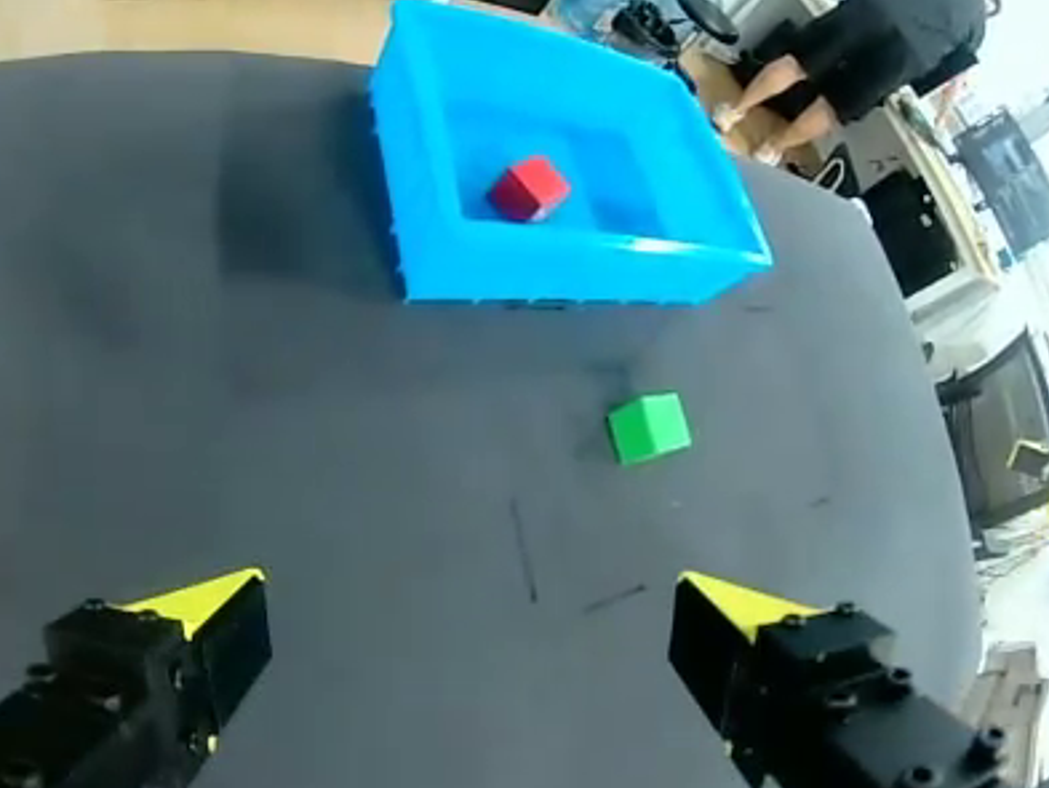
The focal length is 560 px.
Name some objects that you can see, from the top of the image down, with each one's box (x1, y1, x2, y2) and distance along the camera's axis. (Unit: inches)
1. blue plastic bin: [371, 0, 774, 305]; 15.2 in
2. red cube: [488, 155, 571, 222]; 11.6 in
3. green cube: [609, 393, 691, 465]; 10.8 in

